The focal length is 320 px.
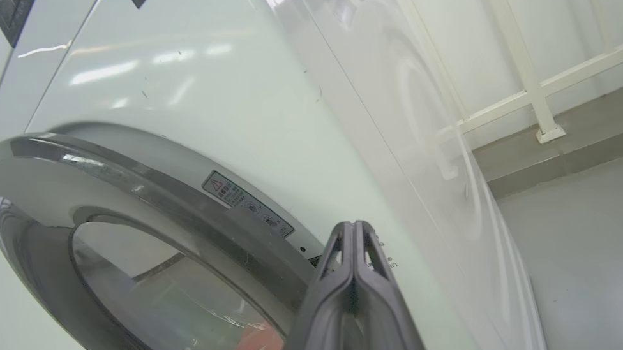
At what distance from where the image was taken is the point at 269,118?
0.574 feet

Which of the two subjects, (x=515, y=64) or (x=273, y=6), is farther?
(x=515, y=64)

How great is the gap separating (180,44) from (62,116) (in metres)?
0.12

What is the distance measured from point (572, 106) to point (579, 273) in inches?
22.03

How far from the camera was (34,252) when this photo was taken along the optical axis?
0.34m

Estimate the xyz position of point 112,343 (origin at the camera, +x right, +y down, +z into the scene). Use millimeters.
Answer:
(-276, 234, 445)

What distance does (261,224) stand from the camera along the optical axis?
17.9 centimetres

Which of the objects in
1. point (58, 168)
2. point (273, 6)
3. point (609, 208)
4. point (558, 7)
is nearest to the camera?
point (273, 6)

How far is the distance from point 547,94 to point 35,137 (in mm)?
995

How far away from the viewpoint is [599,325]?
458 mm

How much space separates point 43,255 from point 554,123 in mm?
1083

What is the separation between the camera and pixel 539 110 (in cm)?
78.6

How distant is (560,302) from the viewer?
52.6cm

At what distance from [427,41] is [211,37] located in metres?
0.84

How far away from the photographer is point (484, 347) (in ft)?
0.69

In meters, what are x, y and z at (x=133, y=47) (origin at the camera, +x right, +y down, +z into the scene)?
(-0.101, -0.073, 0.185)

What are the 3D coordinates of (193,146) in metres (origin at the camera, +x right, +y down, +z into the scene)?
(-0.075, -0.019, 0.208)

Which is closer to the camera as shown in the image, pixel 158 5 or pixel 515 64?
pixel 158 5

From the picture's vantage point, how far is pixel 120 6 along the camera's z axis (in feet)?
0.57

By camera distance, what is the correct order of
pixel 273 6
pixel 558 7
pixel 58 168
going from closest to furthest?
1. pixel 273 6
2. pixel 58 168
3. pixel 558 7

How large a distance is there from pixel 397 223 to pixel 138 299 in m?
0.43

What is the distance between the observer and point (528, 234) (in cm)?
69.1
